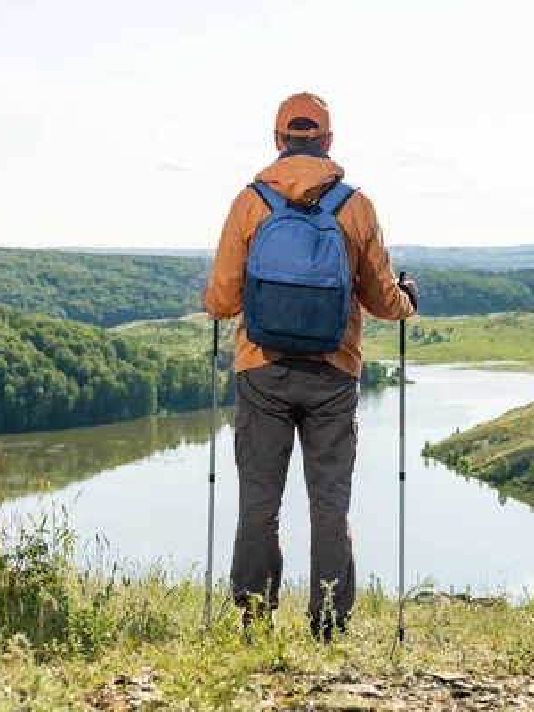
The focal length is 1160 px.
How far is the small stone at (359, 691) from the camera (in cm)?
417.2
